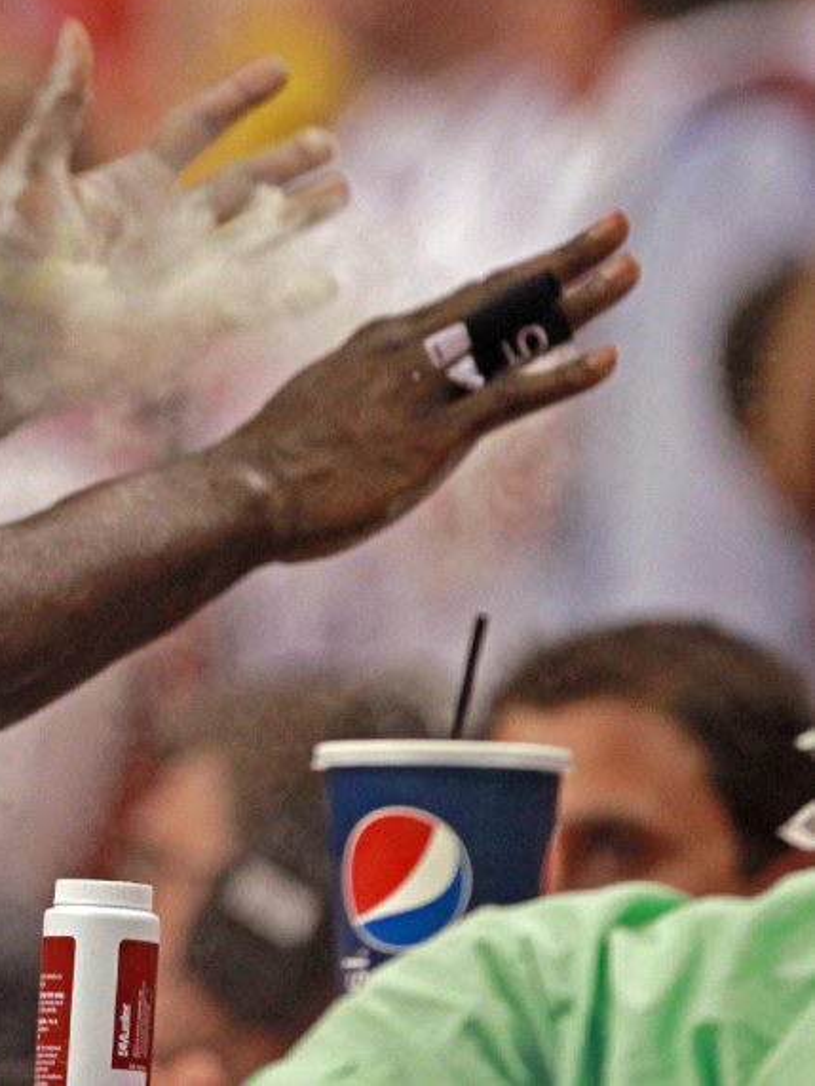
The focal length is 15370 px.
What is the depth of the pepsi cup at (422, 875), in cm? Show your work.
Edge pixels: (312, 766), (570, 766)
True span ≈ 9.9 cm
Span in pixels = 570 - 312 = 258 px
Distance = focal length * true span / span in pixels = 15370 * 9.9 / 258 = 589.8 cm
